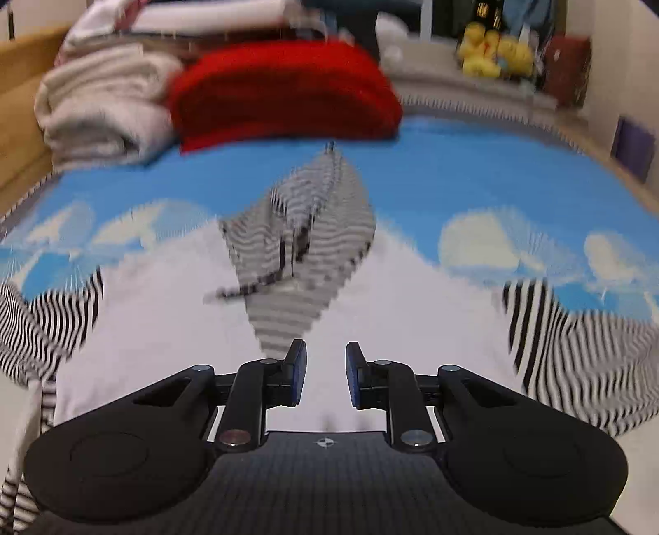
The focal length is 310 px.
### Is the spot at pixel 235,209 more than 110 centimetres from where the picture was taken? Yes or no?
No.

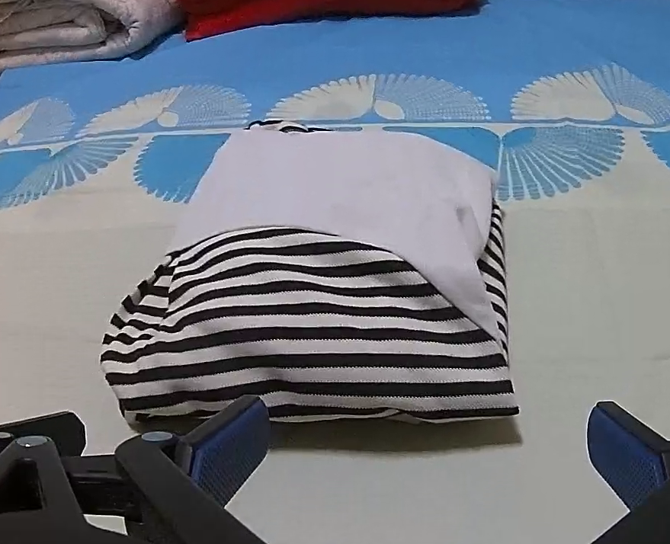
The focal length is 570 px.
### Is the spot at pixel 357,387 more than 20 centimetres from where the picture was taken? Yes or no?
Yes.

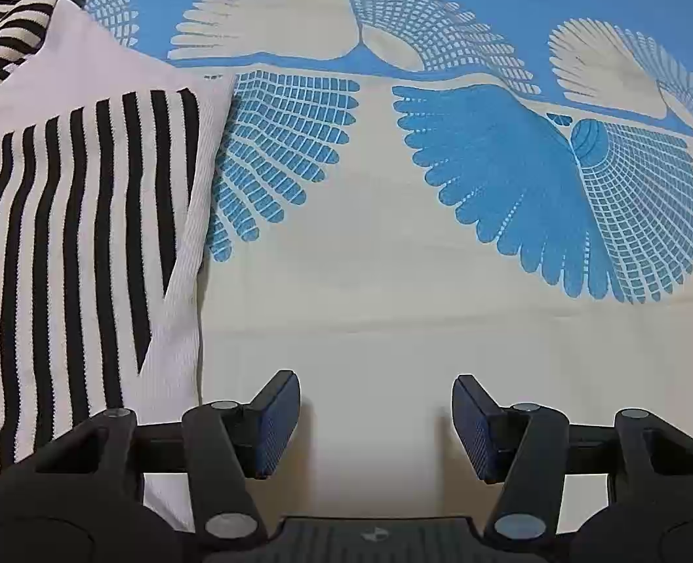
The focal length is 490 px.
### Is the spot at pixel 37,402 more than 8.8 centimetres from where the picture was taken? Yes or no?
Yes.

